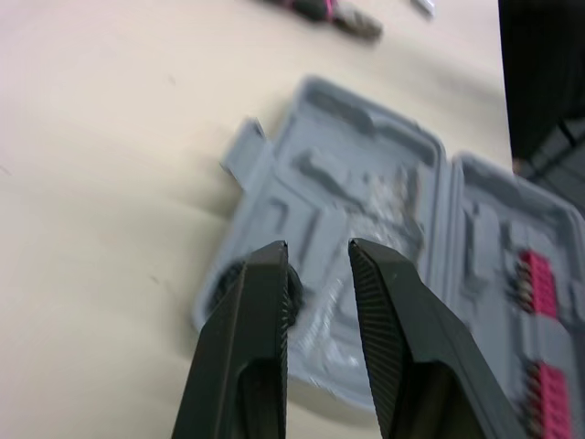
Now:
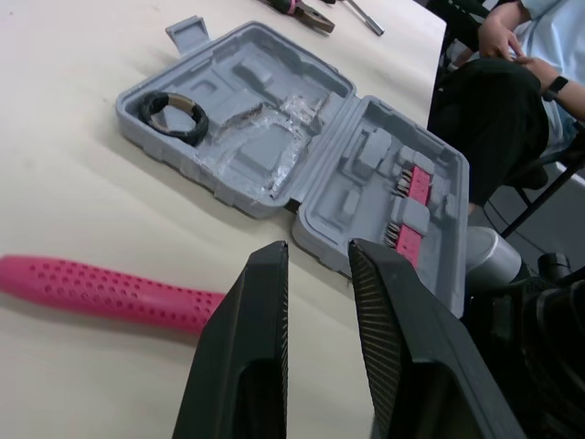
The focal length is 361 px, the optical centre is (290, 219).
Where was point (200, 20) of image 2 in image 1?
[255, 123]
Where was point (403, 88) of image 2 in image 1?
[476, 100]
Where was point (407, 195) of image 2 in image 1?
[534, 308]
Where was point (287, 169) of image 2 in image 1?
hidden
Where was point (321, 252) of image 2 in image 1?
out of view
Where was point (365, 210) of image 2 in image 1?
[491, 346]
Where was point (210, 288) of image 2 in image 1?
out of view
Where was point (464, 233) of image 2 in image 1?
out of view
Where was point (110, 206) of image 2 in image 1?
out of view
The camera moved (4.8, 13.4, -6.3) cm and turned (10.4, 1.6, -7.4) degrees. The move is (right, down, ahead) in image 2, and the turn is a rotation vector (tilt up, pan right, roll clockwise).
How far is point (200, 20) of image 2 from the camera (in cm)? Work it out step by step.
Match in image 1: (255, 123)
Lens distortion: small
Without the rotation = (255, 123) rotated by (-10.4, -1.6, 7.4) degrees = (254, 186)
Shift in y = 186 - 20 = 166 px
Pixels from centre = 186 - 219 = -33 px
Depth = (focal length * move down - pixels from centre * move ahead) / shift = (361 * 13.4 - (-33) * (-6.3)) / 166 = (4837.4 - 207.9) / 166 = 4629.5 / 166 = 27.9 cm
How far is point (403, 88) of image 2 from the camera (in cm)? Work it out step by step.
Match in image 1: (476, 100)
Lens distortion: small
Without the rotation = (476, 100) rotated by (-10.4, -1.6, 7.4) degrees = (466, 193)
Shift in y = 193 - 88 = 105 px
Pixels from centre = 193 - 219 = -26 px
Depth = (focal length * move down - pixels from centre * move ahead) / shift = (361 * 13.4 - (-26) * (-6.3)) / 105 = (4837.4 - 163.8) / 105 = 4673.6 / 105 = 44.5 cm
